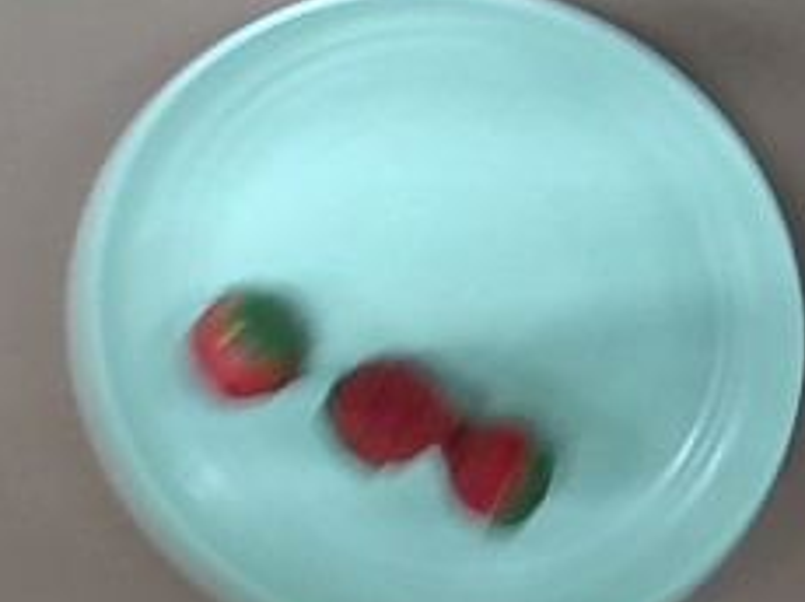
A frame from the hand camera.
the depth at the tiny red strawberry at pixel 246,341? About 38.1 cm.
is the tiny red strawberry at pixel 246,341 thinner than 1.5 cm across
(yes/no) No.
